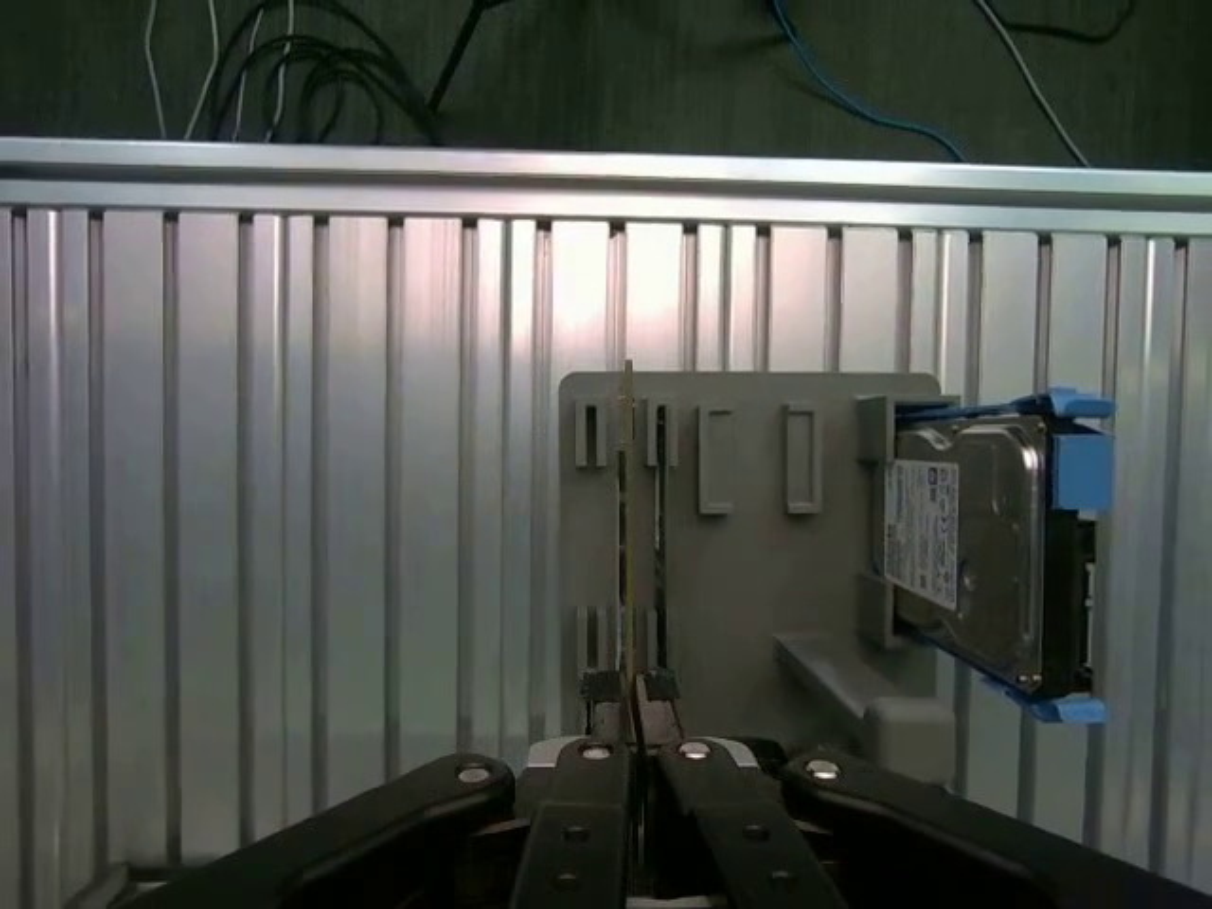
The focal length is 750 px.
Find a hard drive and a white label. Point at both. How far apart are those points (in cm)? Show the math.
Hard drive: pixel (987, 563), depth ≈ 28.6 cm
White label: pixel (919, 487), depth ≈ 34.2 cm
Difference in the image plane ≈ 2.8 cm
Depth difference = 34.2 − 28.6 = 5.6 cm
Total distance = √(difference in the image plane² + depth difference²) = √(2.8² + 5.6²) = 6.3 cm
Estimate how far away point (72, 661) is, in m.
0.401
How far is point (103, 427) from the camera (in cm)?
40.1
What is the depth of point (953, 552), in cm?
31.1
